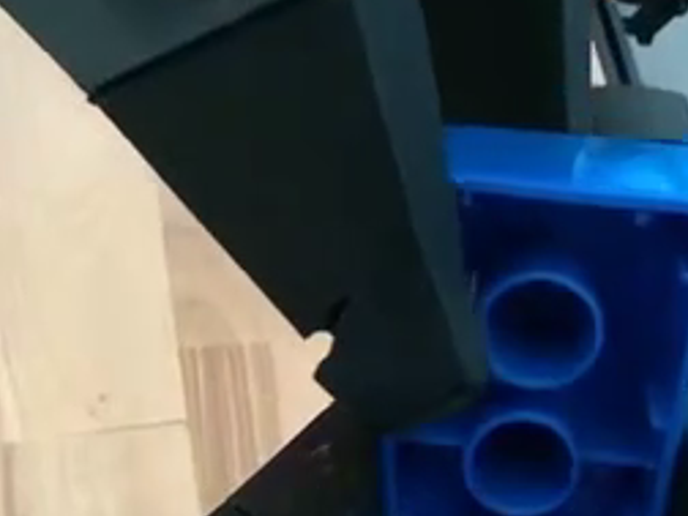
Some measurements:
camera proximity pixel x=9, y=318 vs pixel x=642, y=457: Pixel x=642, y=457.
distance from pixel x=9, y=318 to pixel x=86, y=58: 171 mm.
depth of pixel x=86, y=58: 72 mm.
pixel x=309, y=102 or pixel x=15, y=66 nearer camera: Pixel x=309, y=102.
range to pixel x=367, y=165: 68 mm.
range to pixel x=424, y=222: 70 mm.
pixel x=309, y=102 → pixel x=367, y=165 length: 6 mm.
